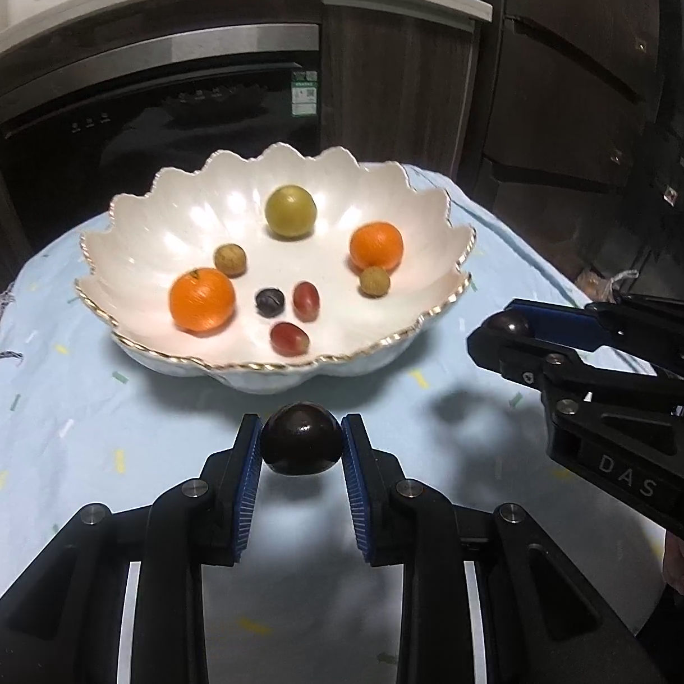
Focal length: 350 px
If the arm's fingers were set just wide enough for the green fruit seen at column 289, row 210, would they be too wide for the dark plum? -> yes
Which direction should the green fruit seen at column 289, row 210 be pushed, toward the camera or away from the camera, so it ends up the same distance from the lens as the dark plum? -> toward the camera
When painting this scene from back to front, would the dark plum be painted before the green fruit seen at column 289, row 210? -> no
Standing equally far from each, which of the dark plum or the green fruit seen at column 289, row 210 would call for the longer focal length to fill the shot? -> the dark plum
